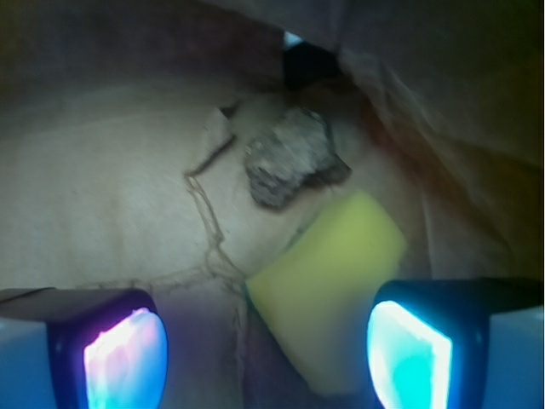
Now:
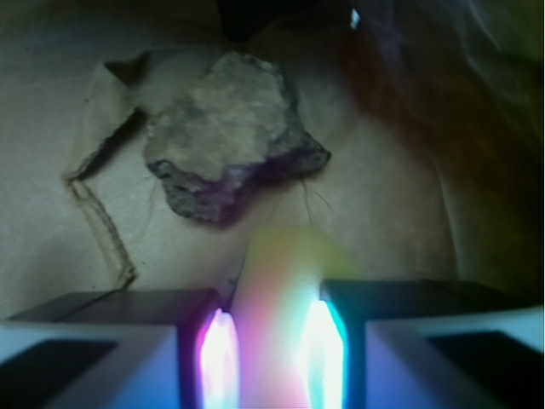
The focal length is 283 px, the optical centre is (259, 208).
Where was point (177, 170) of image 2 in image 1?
[265, 174]
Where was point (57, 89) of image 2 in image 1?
[177, 116]
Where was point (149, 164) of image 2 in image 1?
[247, 169]
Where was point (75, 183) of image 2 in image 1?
[190, 178]
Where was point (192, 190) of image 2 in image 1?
[271, 186]
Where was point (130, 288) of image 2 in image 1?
[220, 246]
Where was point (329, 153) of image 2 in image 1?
[351, 170]
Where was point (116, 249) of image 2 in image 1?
[213, 220]
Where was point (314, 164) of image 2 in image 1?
[340, 176]
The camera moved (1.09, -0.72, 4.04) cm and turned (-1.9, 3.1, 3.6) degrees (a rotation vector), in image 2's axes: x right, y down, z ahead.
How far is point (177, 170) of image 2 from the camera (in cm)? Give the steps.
Same point in image 1: (265, 174)
Lens distortion: small
With the camera's turn undone = (265, 174) rotated by (1.9, -3.1, -3.6) degrees = (247, 165)
Parallax in x = 247 − 177 = 70 px
Pixels from centre = 247 − 259 = -12 px
Depth = (focal length × move right − pixels from centre × move ahead) / parallax = (283 × 1.09 − (-12) × 4.04) / 70 = (308.47 − (-48.48)) / 70 = 356.95 / 70 = 5.1 cm
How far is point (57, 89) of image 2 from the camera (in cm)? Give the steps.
Same point in image 1: (177, 116)
Lens distortion: too large to triangulate
Depth by eye ≈ 6.8 cm
